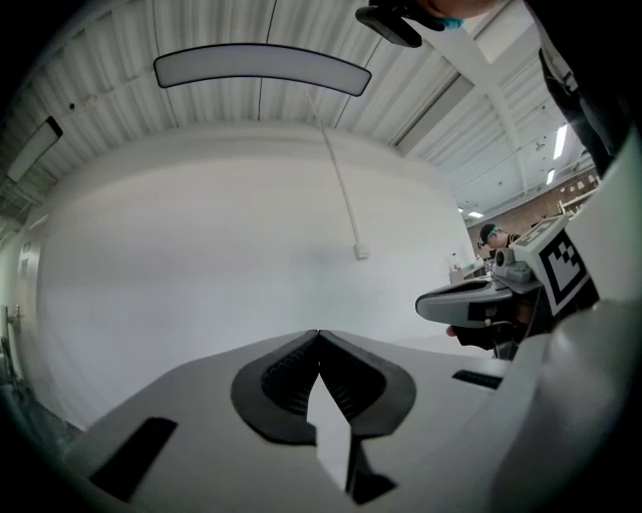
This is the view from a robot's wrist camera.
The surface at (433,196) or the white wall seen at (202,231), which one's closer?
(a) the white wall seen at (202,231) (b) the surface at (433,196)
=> (a)
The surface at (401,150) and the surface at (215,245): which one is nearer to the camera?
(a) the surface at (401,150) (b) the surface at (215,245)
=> (b)
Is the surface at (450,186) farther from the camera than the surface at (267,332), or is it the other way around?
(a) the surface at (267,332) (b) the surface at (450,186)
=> (b)
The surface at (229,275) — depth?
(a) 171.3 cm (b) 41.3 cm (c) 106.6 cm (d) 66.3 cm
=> (d)
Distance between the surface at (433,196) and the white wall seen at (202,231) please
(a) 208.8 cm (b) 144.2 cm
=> (a)
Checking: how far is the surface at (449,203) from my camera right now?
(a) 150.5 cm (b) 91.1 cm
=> (a)
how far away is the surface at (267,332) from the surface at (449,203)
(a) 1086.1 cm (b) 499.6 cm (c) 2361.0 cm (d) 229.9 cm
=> (d)
